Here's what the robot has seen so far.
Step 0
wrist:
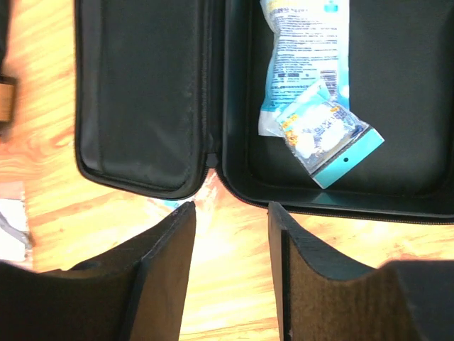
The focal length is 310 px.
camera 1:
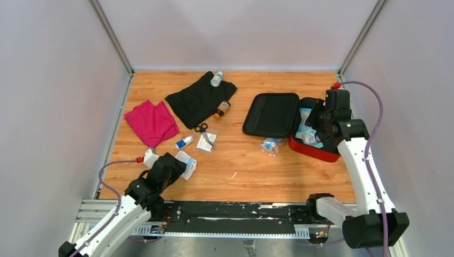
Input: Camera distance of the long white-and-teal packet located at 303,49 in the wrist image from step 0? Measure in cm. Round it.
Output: 30 centimeters
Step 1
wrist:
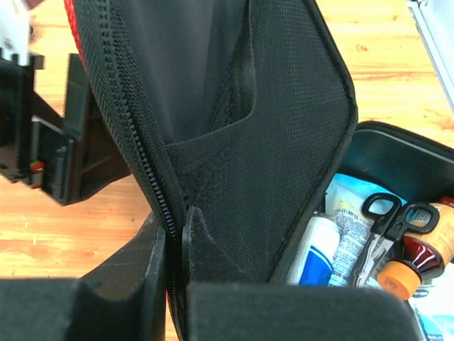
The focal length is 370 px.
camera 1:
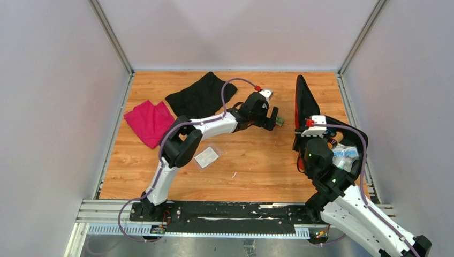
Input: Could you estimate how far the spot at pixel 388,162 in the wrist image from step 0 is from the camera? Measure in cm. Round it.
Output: 30 centimeters
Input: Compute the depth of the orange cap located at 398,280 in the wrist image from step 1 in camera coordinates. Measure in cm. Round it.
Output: 32 centimeters
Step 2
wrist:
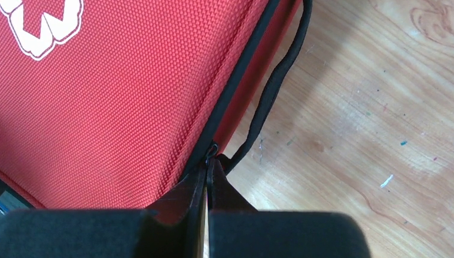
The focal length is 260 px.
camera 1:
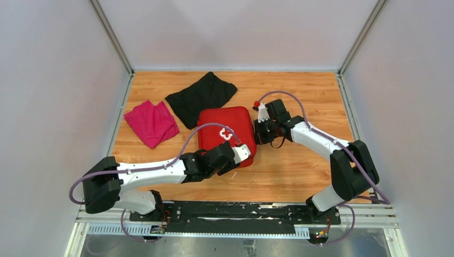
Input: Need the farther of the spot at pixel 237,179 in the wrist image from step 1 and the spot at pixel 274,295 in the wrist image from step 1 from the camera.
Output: The spot at pixel 237,179 in the wrist image from step 1
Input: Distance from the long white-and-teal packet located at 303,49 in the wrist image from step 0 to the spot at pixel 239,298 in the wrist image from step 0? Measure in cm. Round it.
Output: 29 centimeters
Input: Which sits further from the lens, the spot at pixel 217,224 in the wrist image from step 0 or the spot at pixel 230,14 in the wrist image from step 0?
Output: The spot at pixel 217,224 in the wrist image from step 0
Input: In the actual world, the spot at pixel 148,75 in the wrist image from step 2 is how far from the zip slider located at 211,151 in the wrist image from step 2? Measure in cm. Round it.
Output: 5 centimeters
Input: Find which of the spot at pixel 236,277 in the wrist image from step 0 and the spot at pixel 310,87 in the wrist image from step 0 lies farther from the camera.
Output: The spot at pixel 236,277 in the wrist image from step 0
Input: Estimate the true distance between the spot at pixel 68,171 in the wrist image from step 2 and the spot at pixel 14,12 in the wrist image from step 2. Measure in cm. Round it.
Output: 9 centimeters
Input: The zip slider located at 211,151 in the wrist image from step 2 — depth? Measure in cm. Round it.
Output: 13 centimeters
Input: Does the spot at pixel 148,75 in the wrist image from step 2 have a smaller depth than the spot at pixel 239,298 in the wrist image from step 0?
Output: Yep
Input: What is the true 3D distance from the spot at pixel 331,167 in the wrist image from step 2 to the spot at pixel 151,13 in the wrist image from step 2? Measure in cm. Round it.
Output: 16 centimeters
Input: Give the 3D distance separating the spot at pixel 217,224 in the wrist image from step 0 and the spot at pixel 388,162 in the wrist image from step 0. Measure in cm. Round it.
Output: 20 centimeters
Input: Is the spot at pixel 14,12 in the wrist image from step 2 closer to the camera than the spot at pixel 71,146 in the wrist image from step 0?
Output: Yep
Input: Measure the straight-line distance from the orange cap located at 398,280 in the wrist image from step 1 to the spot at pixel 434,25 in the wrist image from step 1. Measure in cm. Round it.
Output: 46 centimeters
